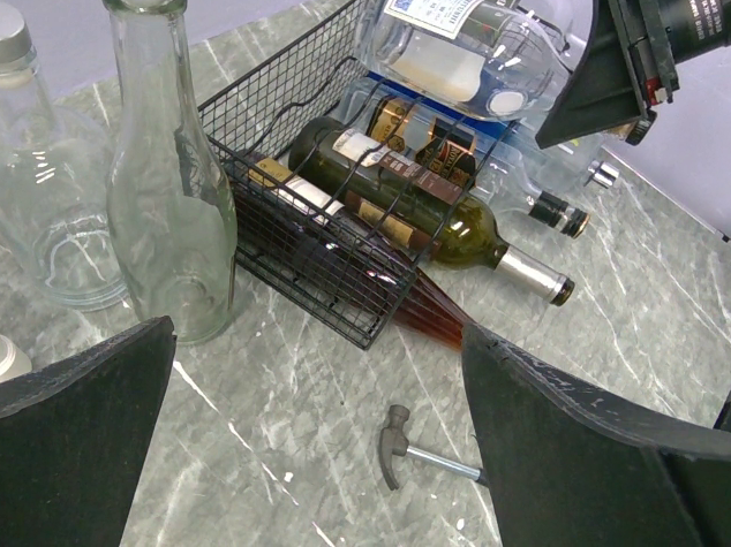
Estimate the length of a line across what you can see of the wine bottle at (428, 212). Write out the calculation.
Actual size ~ 29.1 cm
Opposite edges: (297, 137), (570, 294)
Size in the image = sqrt((570 - 297)**2 + (294 - 137)**2) = 315 px
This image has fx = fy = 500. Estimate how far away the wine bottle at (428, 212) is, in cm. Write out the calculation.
Distance from the camera = focal length * actual size / size in the image = 500 * 29.1 / 315 = 46.2 cm
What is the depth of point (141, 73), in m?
0.22
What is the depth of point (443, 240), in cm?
45.7
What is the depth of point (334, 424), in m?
0.41
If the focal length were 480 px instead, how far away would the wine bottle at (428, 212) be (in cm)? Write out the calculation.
Distance from the camera = focal length * actual size / size in the image = 480 * 29.1 / 315 = 44.3 cm
